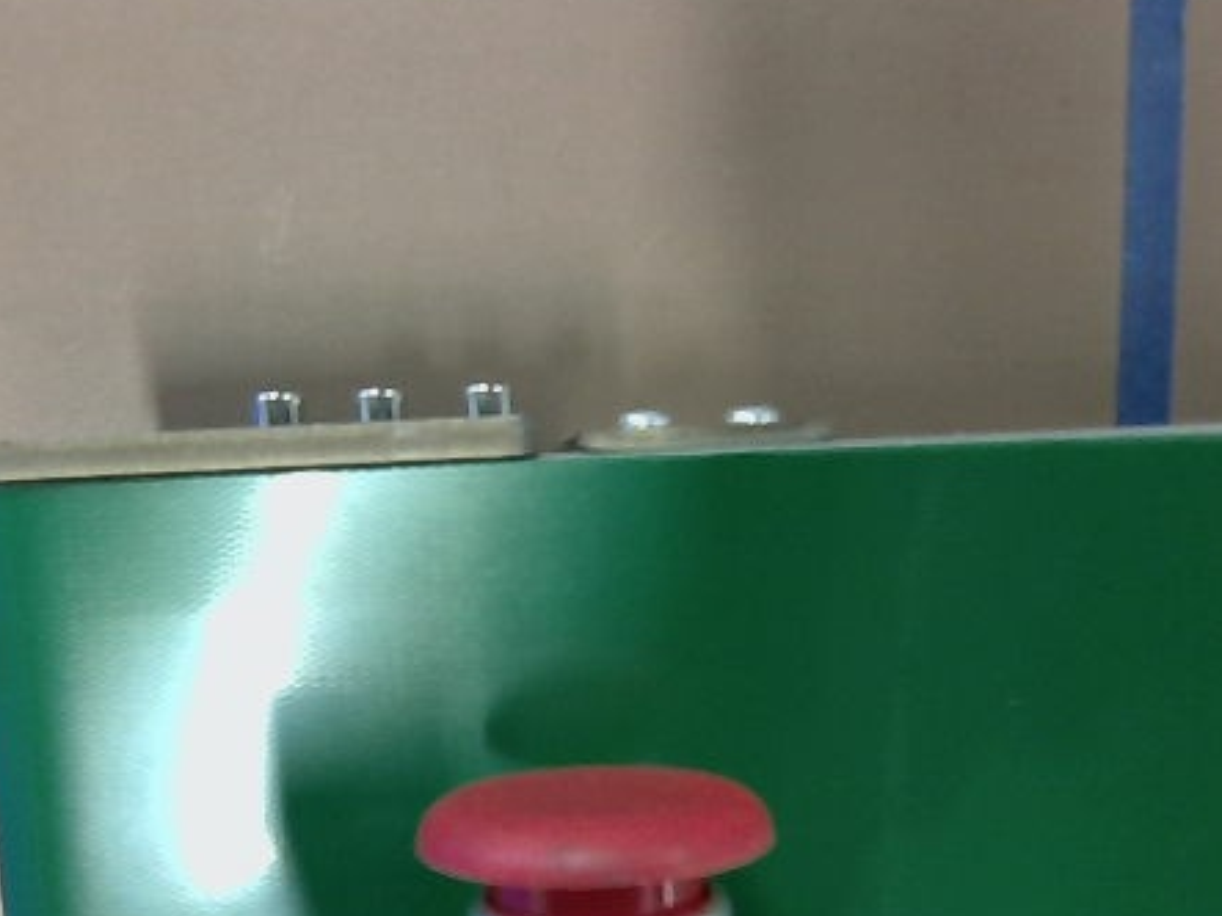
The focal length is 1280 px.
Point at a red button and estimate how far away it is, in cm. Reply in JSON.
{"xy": [591, 837], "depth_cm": 13.6}
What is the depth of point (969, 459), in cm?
16.8
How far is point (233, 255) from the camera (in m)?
0.23
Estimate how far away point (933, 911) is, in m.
0.18
